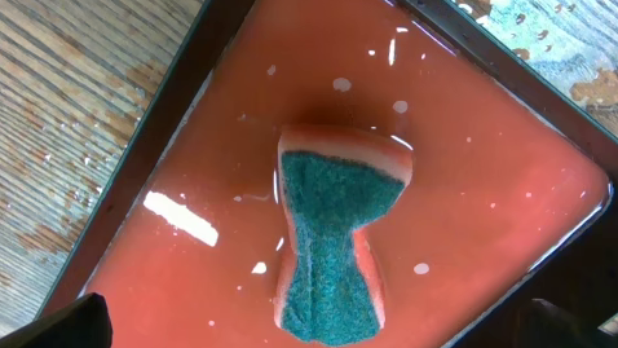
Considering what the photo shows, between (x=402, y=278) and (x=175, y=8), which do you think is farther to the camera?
(x=402, y=278)

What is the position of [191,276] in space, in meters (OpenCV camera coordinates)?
(-0.058, 0.051, 0.210)

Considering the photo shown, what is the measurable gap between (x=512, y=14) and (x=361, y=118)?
69 millimetres

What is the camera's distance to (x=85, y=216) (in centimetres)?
20.4

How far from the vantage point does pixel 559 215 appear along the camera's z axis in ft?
0.61

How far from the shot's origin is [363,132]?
0.17 meters

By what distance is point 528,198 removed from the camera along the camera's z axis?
18.3 centimetres

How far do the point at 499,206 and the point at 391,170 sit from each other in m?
0.06

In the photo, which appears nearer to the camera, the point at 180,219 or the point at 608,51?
the point at 608,51

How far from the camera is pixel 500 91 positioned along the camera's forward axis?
0.16 metres

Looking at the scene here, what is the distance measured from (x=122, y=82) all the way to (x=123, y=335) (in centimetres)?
13.8

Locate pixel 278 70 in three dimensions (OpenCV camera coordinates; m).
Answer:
(-0.012, -0.040, 0.164)

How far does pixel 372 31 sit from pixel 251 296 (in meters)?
0.14

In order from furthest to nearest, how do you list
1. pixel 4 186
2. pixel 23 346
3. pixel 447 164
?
pixel 4 186
pixel 447 164
pixel 23 346

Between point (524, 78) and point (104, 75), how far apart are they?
0.17 m

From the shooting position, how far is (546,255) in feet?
0.64

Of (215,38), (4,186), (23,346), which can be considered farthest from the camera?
(4,186)

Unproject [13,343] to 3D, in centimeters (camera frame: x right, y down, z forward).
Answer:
(-4.8, 2.8, 6.9)

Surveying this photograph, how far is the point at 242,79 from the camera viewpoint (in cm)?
16.6

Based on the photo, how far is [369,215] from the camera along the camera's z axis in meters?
0.16

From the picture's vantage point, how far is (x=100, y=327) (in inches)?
3.65

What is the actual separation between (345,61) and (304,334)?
11.8 cm
